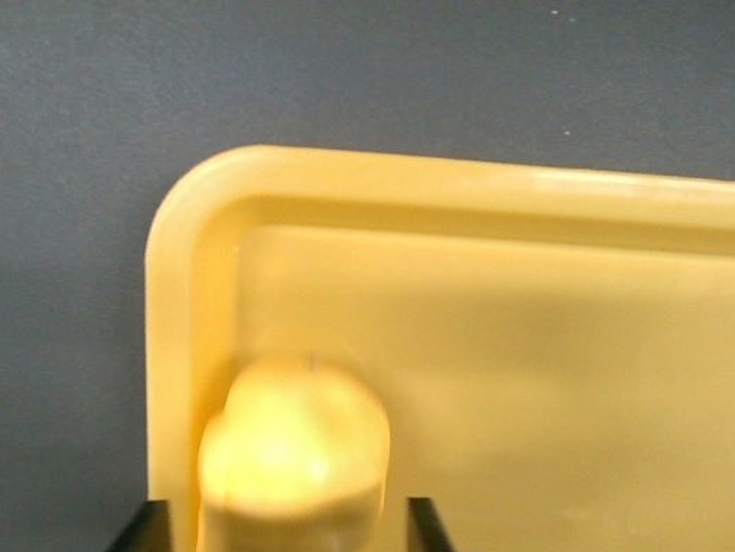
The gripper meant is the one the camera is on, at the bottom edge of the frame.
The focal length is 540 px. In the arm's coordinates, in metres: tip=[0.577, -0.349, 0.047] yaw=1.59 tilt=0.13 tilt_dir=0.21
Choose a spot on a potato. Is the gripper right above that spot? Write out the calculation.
Potato: at (293, 481)
Where the gripper would land: (289, 544)
Gap right in the picture ≈ 0.001 m
Gap up in the picture ≈ 0.021 m
Picture right, in the arm's axes = (cos(yaw), sin(yaw)) = (cos(1.59), sin(1.59)) = (-0.019, 1.000)
Picture up, in the arm's axes = (-sin(yaw), cos(yaw)) = (-1.000, -0.019)
Move = gap right × picture right + gap up × picture up = 0.001 × (-0.019, 1.000) + 0.021 × (-1.000, -0.019) = (-0.021, 0.001) m
Target = tip + move = (0.577, -0.349) + (-0.021, 0.001) = (0.556, -0.348) m
Distance to move = √((-0.021)² + 0.001²) = 0.021 m
Lined up (within 0.02 m)? 0.021 ≥ 0.02, so no
